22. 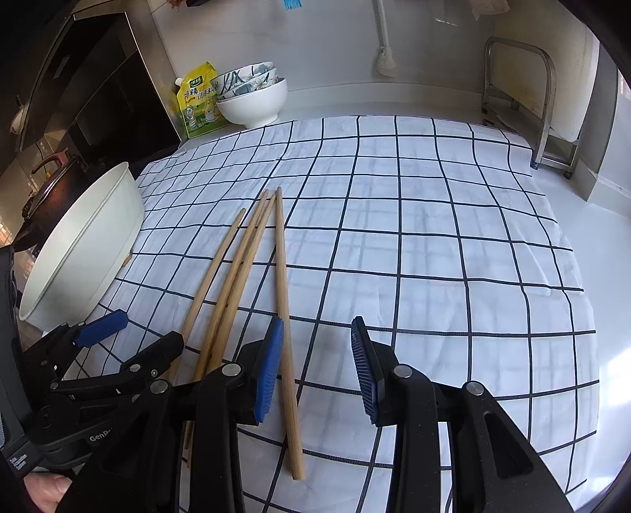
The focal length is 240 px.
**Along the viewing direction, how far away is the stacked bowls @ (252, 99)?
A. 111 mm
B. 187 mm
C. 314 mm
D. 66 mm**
C

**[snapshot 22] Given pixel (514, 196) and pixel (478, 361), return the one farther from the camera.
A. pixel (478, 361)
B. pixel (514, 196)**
B

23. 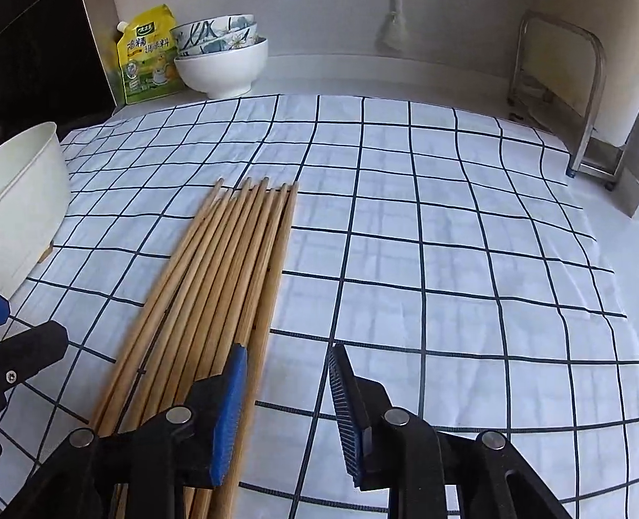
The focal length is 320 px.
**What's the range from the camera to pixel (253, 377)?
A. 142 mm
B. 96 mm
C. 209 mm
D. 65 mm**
A

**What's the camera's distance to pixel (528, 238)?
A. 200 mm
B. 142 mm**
A

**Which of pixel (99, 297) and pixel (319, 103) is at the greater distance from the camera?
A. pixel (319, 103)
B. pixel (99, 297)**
A

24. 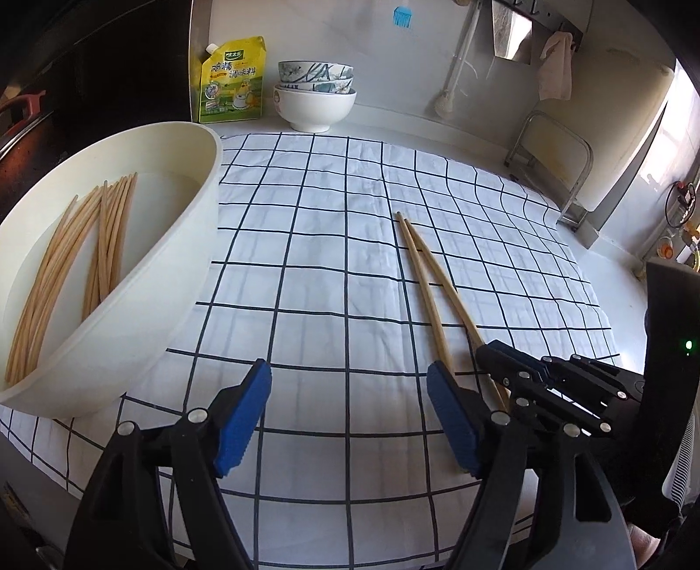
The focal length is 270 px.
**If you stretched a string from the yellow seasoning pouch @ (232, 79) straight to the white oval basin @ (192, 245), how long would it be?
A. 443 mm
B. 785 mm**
A

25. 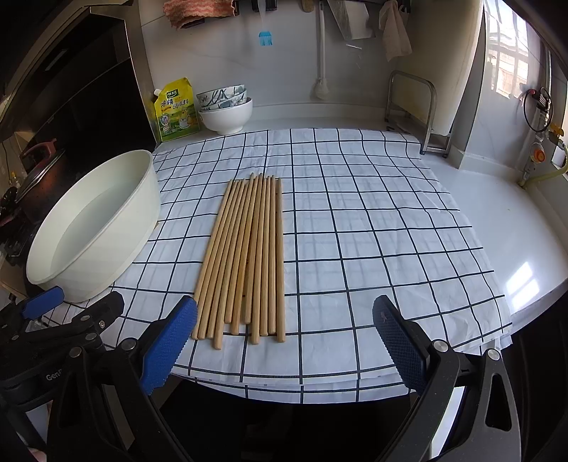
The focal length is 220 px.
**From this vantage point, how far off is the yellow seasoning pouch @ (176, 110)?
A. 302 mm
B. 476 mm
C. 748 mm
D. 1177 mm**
B

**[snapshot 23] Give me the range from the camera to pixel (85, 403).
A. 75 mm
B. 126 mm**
B

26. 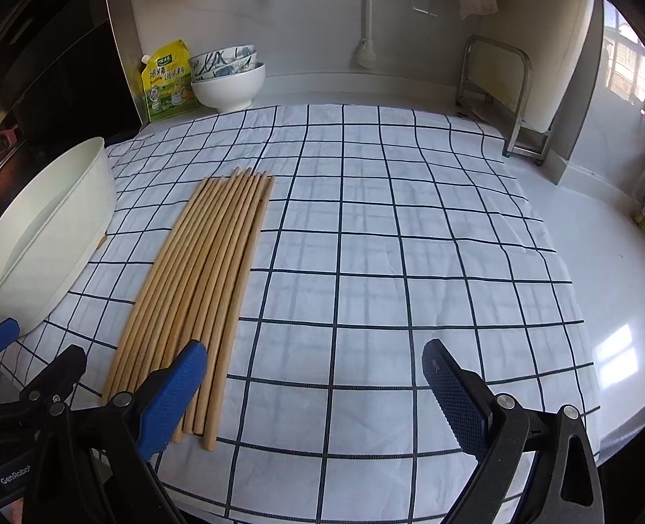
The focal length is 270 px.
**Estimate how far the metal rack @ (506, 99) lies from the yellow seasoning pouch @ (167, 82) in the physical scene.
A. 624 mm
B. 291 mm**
A

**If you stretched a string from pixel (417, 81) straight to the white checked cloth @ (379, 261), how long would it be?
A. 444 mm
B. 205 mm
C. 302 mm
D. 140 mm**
A

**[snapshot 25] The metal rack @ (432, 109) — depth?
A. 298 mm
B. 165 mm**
A

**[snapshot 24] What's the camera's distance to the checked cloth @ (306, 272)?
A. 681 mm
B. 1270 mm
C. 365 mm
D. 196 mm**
D

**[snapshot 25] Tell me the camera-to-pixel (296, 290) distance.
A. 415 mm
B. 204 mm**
B

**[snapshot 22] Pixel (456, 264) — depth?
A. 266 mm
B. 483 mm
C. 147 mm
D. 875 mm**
C

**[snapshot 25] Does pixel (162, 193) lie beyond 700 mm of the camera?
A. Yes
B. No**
B

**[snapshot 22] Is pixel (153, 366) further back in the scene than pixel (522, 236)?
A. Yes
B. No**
B

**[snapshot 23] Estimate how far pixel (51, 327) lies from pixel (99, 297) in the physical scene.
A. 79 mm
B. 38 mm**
A

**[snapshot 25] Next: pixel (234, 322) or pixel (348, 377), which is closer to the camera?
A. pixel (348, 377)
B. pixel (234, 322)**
A

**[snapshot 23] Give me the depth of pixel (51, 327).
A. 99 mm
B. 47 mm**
A

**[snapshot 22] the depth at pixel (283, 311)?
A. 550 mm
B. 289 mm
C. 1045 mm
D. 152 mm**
D

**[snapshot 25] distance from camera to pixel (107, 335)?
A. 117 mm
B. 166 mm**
B

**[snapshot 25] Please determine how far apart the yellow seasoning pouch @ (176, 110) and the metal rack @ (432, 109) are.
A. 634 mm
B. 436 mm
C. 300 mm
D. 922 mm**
A

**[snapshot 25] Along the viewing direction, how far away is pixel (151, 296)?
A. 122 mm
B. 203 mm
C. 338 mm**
B

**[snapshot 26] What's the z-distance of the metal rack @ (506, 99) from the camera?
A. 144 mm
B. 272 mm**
B

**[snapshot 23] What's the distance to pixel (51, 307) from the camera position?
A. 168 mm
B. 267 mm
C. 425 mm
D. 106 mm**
A

